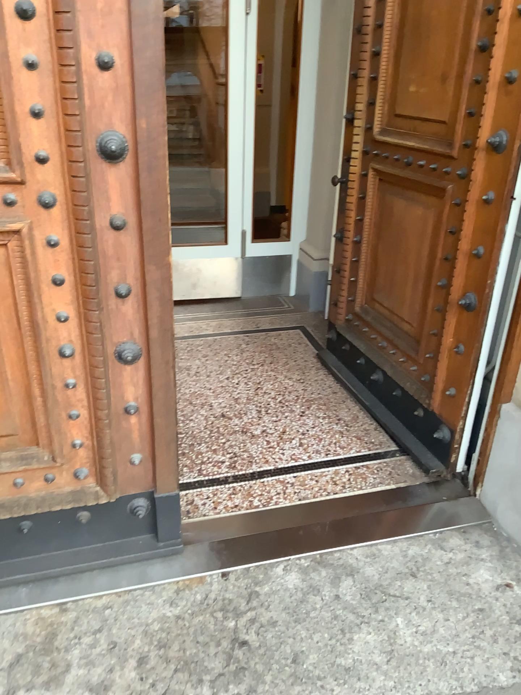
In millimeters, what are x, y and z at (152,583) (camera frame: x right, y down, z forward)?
(-349, 792, 1878)

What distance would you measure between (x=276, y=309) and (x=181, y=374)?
1.10 m

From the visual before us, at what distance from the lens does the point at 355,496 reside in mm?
2307

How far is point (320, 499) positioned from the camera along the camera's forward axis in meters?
2.29

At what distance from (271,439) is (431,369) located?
784 mm

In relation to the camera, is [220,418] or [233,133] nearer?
[220,418]

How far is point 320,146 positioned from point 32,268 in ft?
9.28

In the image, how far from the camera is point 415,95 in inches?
92.9

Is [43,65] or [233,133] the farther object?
[233,133]

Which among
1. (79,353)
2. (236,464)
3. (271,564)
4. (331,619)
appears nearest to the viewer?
(79,353)

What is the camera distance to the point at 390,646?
1708 mm

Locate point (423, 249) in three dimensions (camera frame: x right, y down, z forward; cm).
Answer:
(68, -37, 238)

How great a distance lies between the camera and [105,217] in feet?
4.91

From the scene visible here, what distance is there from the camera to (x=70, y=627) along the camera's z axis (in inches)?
68.0

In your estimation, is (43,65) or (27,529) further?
(27,529)

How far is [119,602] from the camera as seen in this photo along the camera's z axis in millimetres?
1812

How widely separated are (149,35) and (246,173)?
261cm

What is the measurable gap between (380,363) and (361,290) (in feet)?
1.33

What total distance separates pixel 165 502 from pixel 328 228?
254cm

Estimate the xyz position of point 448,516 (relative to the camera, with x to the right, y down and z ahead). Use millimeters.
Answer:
(718, 671, 2205)

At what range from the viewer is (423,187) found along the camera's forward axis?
2346 millimetres

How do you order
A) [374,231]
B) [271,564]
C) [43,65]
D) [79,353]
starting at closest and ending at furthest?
1. [43,65]
2. [79,353]
3. [271,564]
4. [374,231]

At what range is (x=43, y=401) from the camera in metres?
1.68
